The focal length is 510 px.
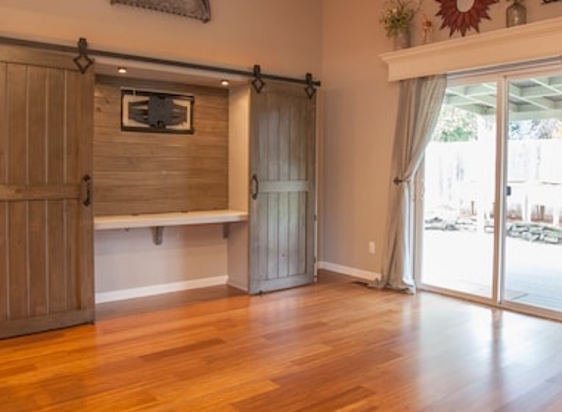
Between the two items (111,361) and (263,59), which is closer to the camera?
(111,361)

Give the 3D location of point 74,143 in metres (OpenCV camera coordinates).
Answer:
(-1.62, -0.50, 4.36)

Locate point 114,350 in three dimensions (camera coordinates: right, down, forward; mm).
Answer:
(-1154, 1017, 3893)

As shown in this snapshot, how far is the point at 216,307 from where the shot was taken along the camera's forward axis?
492cm

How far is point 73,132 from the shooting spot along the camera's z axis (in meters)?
4.35

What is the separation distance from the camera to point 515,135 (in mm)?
4459

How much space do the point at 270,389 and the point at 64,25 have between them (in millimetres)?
3552

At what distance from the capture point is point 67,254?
442cm

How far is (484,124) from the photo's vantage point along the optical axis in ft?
15.6

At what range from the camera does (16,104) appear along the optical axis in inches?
163

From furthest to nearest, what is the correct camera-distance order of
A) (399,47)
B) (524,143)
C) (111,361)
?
(399,47) > (524,143) > (111,361)

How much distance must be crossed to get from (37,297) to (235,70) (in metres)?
2.60

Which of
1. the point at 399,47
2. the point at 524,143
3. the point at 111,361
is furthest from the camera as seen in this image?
the point at 399,47

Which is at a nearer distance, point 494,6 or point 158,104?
point 494,6

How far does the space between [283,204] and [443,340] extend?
2295 millimetres

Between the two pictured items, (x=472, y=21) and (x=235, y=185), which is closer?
(x=472, y=21)

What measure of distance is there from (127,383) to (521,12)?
4.16 m

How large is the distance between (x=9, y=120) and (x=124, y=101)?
120 centimetres

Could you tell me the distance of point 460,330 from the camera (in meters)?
4.07

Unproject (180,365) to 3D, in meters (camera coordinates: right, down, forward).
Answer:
(-0.64, 1.05, 3.57)

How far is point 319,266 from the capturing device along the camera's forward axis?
6.56m

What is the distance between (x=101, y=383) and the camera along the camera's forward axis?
11.0ft

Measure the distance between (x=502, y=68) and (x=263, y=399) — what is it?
11.5ft
